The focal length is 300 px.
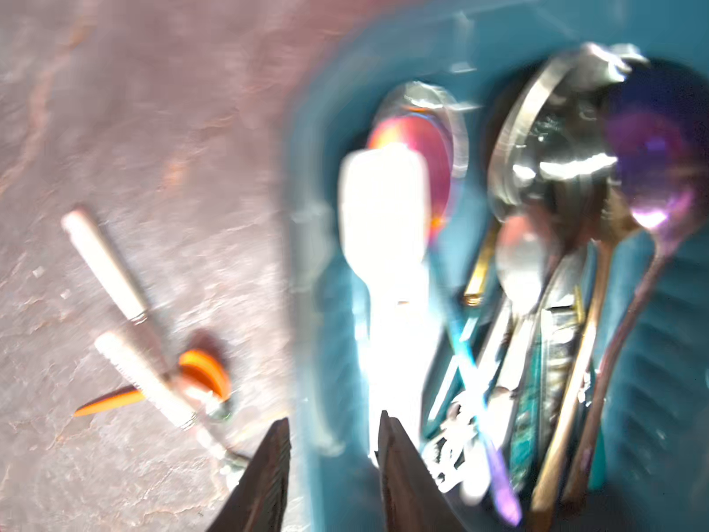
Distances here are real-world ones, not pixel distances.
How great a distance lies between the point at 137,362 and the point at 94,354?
0.228 ft

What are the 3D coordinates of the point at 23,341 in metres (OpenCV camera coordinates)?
(-0.291, 0.062, 0.243)

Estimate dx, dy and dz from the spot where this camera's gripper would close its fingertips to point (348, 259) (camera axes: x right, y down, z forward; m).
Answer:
(0.003, -0.053, 0.065)

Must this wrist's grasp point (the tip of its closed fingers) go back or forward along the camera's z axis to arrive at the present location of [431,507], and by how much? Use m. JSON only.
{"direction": "back", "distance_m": 0.033}

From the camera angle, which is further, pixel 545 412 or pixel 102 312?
pixel 102 312

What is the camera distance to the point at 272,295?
0.192m

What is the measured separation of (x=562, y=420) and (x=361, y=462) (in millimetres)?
115

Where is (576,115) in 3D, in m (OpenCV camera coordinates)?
(0.079, -0.050, 0.112)

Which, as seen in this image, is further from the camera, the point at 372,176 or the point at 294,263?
the point at 294,263

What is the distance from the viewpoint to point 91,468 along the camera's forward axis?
0.867ft

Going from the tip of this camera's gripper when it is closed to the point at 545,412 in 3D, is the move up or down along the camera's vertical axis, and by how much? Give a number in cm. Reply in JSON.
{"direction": "down", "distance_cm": 2.1}

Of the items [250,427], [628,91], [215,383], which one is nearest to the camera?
[628,91]

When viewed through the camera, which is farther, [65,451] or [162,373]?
[65,451]

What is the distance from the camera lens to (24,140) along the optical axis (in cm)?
19.8

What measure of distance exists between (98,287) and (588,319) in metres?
0.312

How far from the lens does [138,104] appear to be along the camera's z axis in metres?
0.179

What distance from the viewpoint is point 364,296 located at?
0.178 metres

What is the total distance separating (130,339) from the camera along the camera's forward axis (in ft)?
0.728

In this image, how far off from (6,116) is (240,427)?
0.270 meters

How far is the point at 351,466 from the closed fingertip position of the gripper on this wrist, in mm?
109

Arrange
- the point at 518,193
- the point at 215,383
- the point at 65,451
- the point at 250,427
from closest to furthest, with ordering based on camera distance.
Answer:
the point at 518,193 < the point at 215,383 < the point at 250,427 < the point at 65,451

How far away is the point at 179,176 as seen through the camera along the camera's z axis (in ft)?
0.606

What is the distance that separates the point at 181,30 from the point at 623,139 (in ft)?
0.713

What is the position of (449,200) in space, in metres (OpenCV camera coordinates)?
(0.045, -0.030, 0.147)

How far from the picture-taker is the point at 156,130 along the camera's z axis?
0.592 ft

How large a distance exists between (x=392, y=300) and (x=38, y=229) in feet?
0.893

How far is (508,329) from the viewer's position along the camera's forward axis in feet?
0.512
